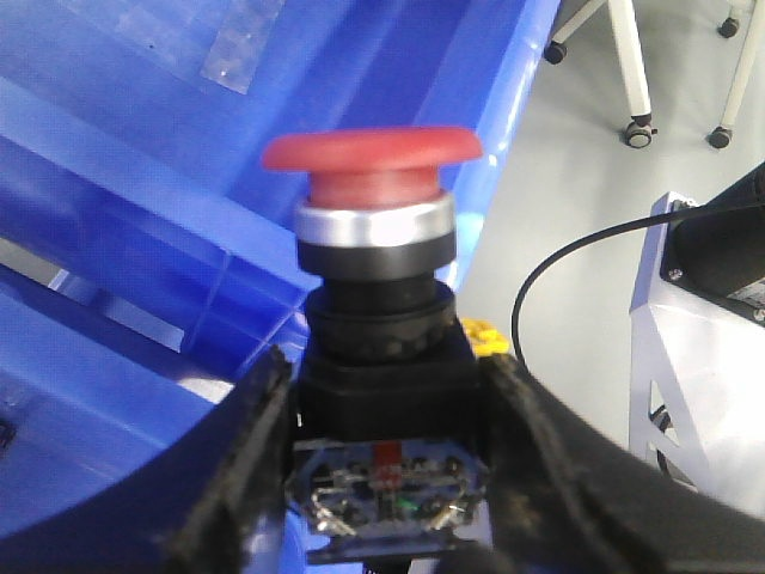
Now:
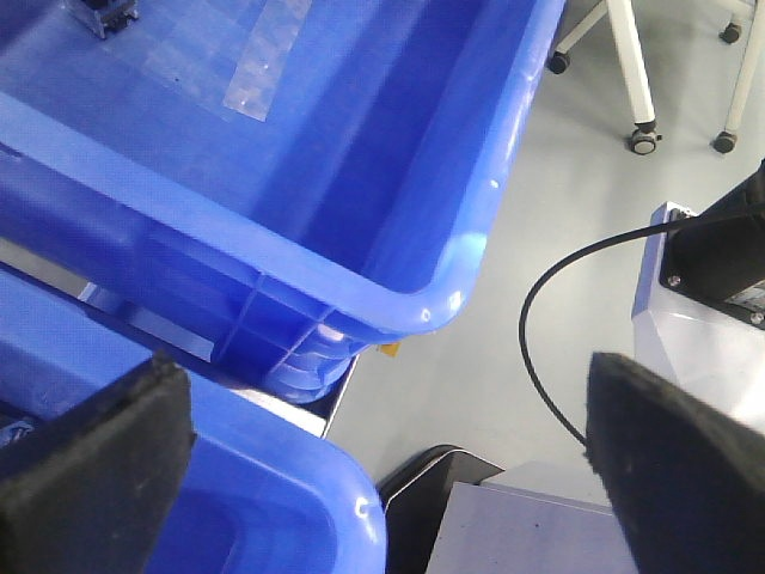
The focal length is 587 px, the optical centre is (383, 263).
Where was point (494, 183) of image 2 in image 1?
[492, 159]
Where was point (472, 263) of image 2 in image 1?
[467, 246]
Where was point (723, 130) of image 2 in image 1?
[719, 126]
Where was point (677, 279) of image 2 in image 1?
[678, 272]
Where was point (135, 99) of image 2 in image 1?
[104, 66]
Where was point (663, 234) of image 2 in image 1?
[665, 225]
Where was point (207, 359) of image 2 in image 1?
[177, 349]
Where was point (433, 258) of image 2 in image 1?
hidden
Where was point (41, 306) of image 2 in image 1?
out of view
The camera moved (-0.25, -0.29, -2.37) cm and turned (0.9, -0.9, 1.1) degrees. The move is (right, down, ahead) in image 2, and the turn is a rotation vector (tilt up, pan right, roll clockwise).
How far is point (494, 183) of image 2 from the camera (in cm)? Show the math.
Same point in image 1: (492, 159)
Lens distortion: small
With the camera's turn undone = (492, 159) rotated by (-0.9, 0.9, -1.1) degrees = (499, 166)
Shift in y = 166 − 183 = -17 px
Pixels from centre = 166 − 263 = -97 px
Depth = (focal length × move down − pixels from centre × move ahead) ÷ shift = (587 × (-0.29) − (-97) × (-2.37)) ÷ (-17) = (-170.23 − 229.89) ÷ (-17) = -400.12 ÷ (-17) = 23.5 cm
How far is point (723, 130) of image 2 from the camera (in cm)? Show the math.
Same point in image 1: (719, 126)
Lens distortion: small
With the camera's turn undone = (719, 126) rotated by (-0.9, 0.9, -1.1) degrees = (727, 128)
Shift in x = 727 − 723 = 4 px, too small to triangulate
Depth ≈ 161.8 cm
